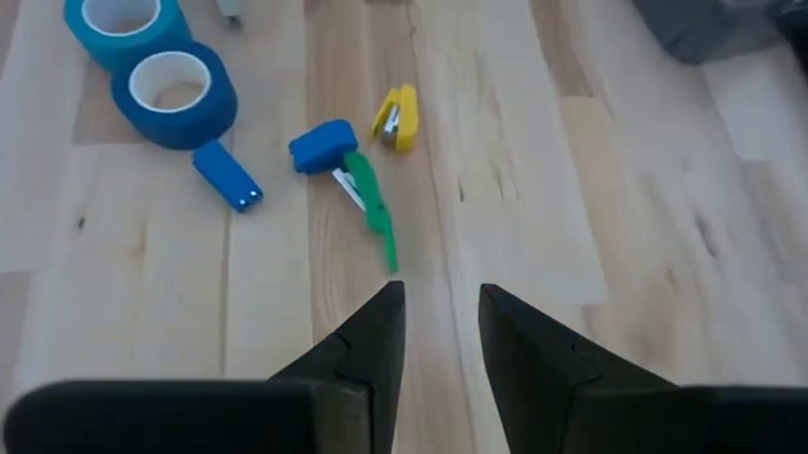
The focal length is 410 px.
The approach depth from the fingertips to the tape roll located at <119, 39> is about 17 cm.
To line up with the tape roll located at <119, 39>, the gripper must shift left.
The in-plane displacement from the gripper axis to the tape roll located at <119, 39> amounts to 18 cm to the left and 7 cm up.
